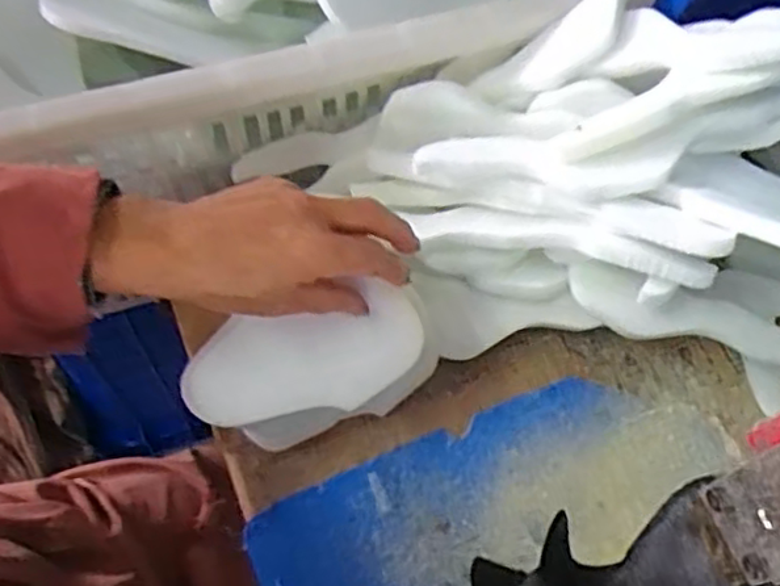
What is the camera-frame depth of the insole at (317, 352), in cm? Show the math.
Opposite edges: (182, 397), (423, 326)
Physical span parallel to the image plane ≈ 15.4 cm
Apparent span = √((423 - 182)² + (397 - 326)²) = 251 px
Focal length ≈ 770 px
Distance from the camera = focal length · physical span / apparent span = 770 · 15.4 / 251 = 47.2 cm
